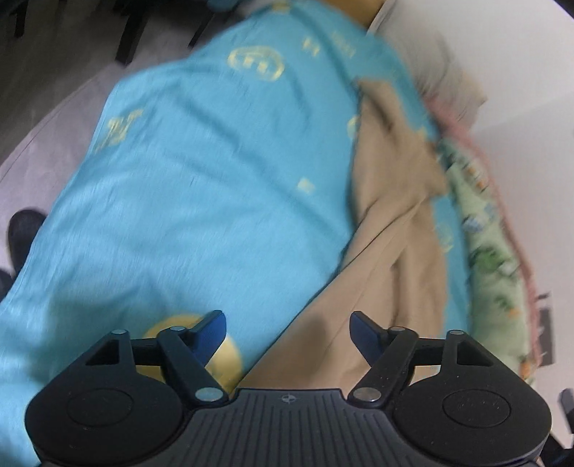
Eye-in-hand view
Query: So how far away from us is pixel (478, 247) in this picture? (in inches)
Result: 24 in
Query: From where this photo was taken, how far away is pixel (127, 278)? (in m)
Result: 0.14 m
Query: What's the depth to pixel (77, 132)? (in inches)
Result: 19 in
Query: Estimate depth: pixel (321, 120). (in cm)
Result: 31 cm
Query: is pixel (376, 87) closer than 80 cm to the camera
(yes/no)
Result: yes
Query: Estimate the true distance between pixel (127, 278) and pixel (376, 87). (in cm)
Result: 46 cm
